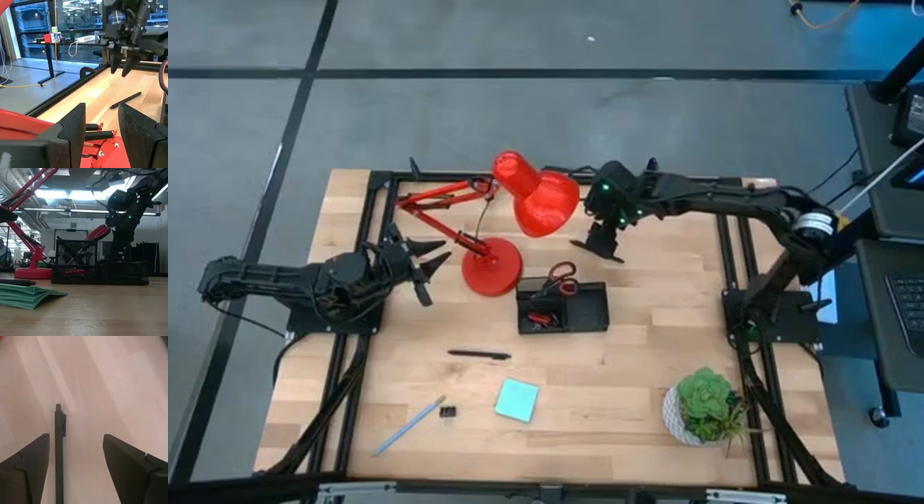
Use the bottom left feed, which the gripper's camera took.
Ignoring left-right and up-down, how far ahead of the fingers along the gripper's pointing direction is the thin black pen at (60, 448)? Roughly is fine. The along-axis distance from the fingertips to the thin black pen at (60, 448) works out to 7 cm.
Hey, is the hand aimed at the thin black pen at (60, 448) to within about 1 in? No
